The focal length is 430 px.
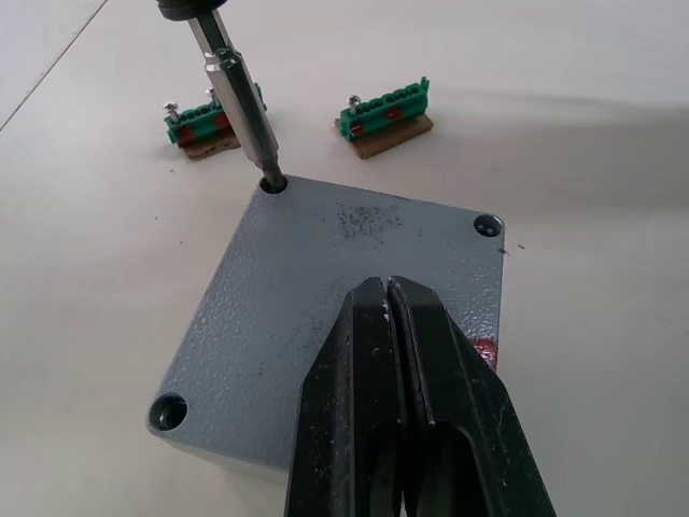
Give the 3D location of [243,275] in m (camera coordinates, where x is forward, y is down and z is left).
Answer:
(0.104, 0.005, 0.024)

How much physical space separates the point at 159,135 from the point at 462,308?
7.04 inches

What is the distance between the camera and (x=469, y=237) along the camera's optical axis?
11.5 centimetres

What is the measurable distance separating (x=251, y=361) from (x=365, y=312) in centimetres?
2.9

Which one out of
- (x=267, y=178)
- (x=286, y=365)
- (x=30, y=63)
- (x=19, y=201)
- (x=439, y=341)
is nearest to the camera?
(x=439, y=341)

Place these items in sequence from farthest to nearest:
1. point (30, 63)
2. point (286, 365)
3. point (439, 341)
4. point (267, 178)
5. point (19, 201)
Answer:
point (30, 63) → point (19, 201) → point (267, 178) → point (286, 365) → point (439, 341)

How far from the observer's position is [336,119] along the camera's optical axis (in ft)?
0.71

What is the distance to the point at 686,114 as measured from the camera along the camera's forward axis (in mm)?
230

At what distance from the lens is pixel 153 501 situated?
0.13 m

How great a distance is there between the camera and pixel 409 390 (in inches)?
2.57

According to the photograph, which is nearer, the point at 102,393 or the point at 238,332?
the point at 238,332

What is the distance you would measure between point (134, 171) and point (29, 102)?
0.279 ft

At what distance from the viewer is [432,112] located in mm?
226

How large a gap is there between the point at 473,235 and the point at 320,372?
0.06 metres

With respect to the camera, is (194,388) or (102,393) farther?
(102,393)

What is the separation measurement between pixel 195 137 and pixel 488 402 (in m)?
0.18

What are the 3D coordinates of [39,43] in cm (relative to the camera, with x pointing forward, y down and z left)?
(25.5, -12.8, 18.4)

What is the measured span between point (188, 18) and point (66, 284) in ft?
0.42

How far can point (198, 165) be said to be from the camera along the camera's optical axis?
0.20m

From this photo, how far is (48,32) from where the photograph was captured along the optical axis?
260 mm

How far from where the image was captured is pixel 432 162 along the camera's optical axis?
0.685ft

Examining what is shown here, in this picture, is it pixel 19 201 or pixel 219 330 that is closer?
pixel 219 330

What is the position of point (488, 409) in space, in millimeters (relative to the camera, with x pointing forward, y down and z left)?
(62, 22, -21)
